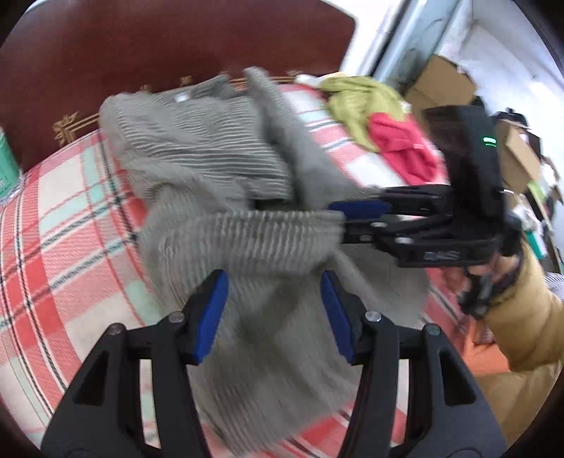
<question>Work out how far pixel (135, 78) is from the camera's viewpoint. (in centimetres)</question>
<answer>20.9 cm</answer>
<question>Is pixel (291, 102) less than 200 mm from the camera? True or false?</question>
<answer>false</answer>
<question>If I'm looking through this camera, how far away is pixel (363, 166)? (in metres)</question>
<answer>0.310 m</answer>
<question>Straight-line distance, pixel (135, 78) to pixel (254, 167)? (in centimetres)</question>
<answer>25.5 cm</answer>
